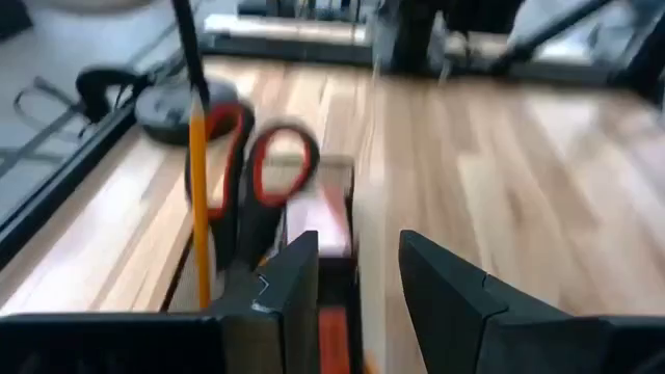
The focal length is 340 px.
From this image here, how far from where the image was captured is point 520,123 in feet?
1.531

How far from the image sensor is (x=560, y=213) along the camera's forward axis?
0.351 metres

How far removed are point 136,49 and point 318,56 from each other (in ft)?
8.806

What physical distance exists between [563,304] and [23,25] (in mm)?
3895

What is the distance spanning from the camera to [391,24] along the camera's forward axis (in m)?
0.613

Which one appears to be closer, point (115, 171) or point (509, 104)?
point (115, 171)

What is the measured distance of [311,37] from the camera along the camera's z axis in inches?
24.19

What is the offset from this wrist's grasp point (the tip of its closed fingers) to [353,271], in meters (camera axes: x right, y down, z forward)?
(0.005, 0.046, 0.159)

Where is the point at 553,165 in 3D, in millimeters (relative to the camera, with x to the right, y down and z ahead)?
(265, -29, 405)

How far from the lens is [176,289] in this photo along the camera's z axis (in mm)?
276

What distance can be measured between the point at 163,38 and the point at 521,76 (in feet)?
9.831

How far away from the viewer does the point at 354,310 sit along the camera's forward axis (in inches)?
10.13

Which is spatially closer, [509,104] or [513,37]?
[509,104]

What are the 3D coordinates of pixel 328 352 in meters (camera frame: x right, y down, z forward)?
(-0.004, 0.115, 0.237)

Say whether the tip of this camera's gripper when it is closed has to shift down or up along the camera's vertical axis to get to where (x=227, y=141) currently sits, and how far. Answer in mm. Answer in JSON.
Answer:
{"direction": "up", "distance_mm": 77}

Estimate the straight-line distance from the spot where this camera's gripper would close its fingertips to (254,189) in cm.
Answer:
10.4

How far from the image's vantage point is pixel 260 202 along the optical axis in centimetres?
19.5

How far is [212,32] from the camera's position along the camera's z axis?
60.7 centimetres

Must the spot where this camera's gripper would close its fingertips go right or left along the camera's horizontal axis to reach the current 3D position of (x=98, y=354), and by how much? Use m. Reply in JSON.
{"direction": "left", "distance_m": 0.034}

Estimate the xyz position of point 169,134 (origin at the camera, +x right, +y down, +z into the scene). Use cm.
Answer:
(-19.2, -6.4, 39.0)

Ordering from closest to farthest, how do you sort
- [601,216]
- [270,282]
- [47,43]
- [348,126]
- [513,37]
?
[270,282] < [601,216] < [348,126] < [513,37] < [47,43]

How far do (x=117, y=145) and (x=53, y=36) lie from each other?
3.239m

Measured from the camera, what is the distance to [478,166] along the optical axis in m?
0.399

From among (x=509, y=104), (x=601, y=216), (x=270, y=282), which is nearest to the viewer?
(x=270, y=282)

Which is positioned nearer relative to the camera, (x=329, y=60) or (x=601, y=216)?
(x=601, y=216)

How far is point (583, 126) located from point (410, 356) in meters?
0.426

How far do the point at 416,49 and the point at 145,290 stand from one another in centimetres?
49.2
